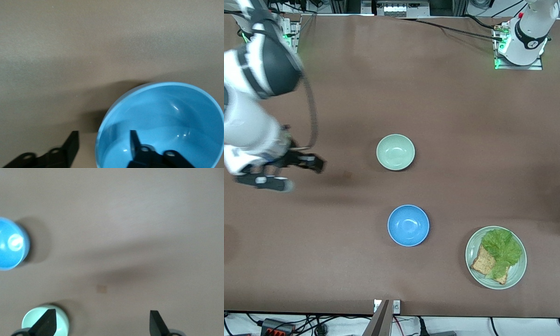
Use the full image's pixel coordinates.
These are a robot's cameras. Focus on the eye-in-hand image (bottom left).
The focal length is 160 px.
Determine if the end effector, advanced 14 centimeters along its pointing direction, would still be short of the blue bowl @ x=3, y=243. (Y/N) Y
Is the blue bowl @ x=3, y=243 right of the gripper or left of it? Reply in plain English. The side of the gripper that the blue bowl @ x=3, y=243 is on is the left.
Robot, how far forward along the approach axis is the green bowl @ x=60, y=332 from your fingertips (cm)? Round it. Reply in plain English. In the gripper's forward direction, the gap from the tips to the green bowl @ x=60, y=332 measures 29 centimeters.
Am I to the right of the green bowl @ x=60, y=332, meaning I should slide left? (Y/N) Y
